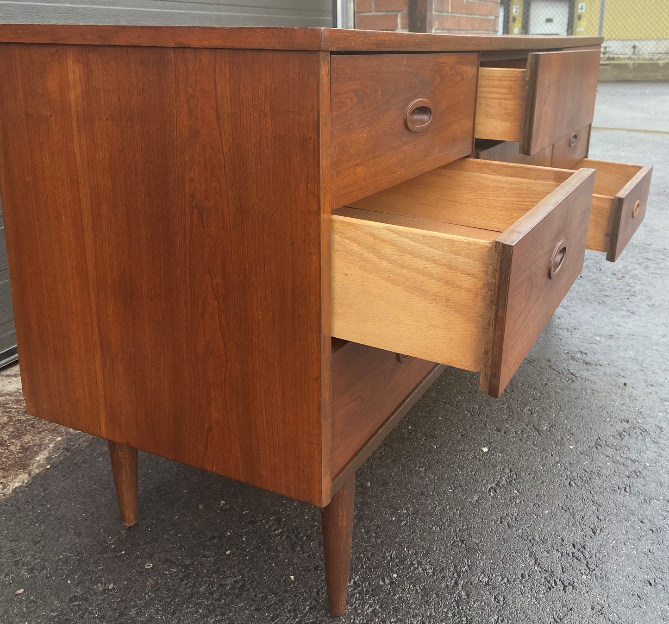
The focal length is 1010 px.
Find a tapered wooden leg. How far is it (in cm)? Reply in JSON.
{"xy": [338, 544], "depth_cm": 134.7}
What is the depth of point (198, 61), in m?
1.137
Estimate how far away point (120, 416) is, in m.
1.361
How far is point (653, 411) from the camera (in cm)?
194.4
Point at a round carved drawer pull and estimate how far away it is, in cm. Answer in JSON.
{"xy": [557, 258], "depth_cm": 128.9}
